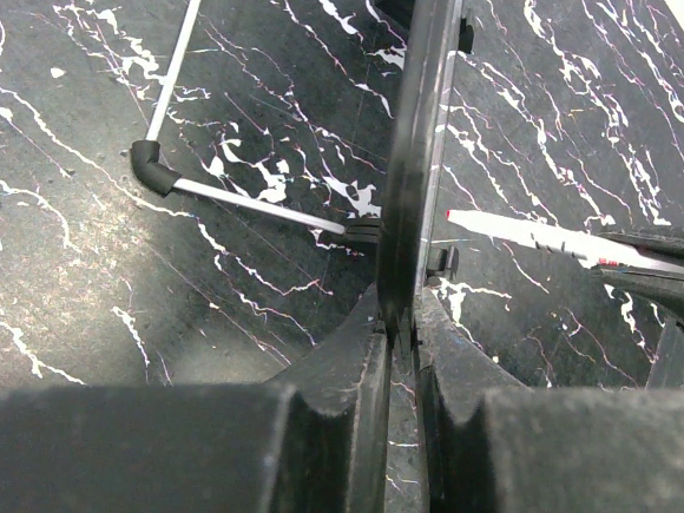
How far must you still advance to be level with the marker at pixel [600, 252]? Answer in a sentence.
Looking down the gripper's axis, the fingertips are behind the marker at pixel [600, 252] by 3.9 centimeters.
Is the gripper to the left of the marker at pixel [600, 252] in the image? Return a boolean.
True
